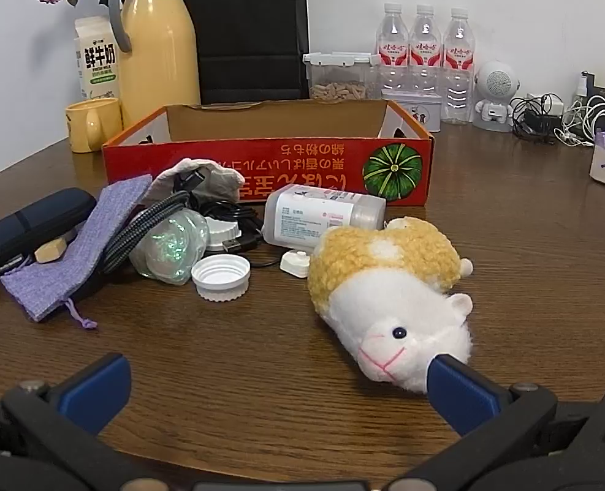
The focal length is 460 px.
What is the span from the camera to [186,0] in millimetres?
749

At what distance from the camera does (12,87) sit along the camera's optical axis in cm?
98.6

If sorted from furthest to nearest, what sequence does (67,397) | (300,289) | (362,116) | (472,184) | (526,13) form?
(526,13)
(362,116)
(472,184)
(300,289)
(67,397)

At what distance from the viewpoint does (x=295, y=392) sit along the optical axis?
23.6 centimetres

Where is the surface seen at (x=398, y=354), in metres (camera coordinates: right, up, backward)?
(0.045, -0.051, -0.205)

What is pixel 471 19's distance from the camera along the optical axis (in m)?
0.772

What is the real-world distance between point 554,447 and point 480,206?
417 mm

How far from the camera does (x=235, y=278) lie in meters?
0.308

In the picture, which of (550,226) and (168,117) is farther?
(168,117)

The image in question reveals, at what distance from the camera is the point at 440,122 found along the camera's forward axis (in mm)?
827

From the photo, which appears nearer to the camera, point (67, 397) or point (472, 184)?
point (67, 397)

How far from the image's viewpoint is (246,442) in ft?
0.674

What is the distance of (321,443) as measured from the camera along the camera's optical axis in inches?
8.07

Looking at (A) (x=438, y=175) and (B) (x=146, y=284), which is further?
(A) (x=438, y=175)

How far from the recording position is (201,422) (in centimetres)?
21.6

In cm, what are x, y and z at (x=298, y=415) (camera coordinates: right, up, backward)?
(-0.1, -8.7, -22.2)

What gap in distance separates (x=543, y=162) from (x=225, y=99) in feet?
1.855

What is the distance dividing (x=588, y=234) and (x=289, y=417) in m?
0.368

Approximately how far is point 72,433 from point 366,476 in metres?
0.157

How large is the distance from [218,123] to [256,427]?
50.1 centimetres

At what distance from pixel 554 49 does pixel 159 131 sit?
769 mm

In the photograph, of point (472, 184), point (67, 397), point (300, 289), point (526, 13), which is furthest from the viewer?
point (526, 13)

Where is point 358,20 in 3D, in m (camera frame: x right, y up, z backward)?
(0.114, 0.441, -0.813)
